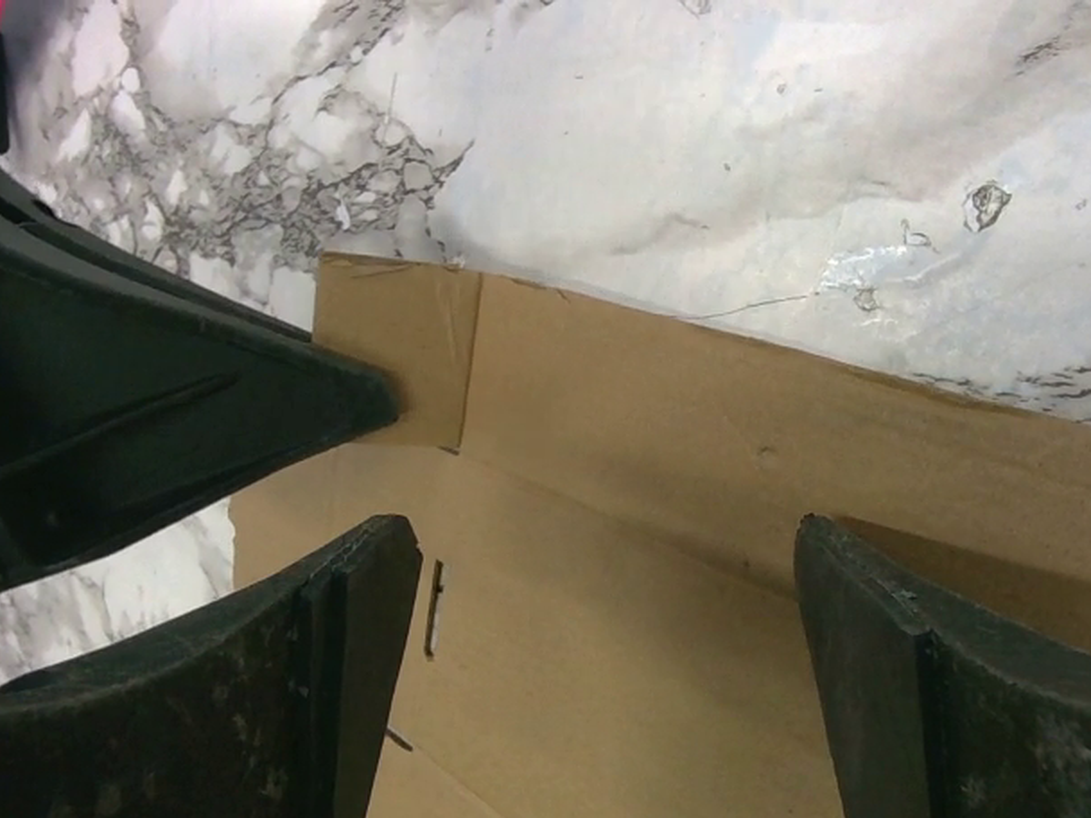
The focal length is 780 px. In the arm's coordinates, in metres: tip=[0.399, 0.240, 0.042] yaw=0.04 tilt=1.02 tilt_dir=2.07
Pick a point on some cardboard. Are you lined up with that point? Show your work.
Cardboard: at (607, 718)
Going straight down, the gripper lands at: (681, 520)
Error right in the image ≈ -0.022 m
Error up in the image ≈ -0.049 m
Image right, in the arm's axes = (cos(yaw), sin(yaw)) = (cos(0.04), sin(0.04)) = (0.999, 0.040)
Image up, in the arm's axes = (-sin(yaw), cos(yaw)) = (-0.040, 0.999)
Move = error right × image right + error up × image up = -0.022 × (0.999, 0.040) + (-0.049) × (-0.040, 0.999) = (-0.020, -0.050) m
Goal = tip + move = (0.399, 0.240) + (-0.020, -0.050) = (0.379, 0.190) m
Length of the move = √((-0.020)² + (-0.050)²) = 0.054 m
Lined up (within 0.02 m)? 0.054 ≥ 0.02, so no
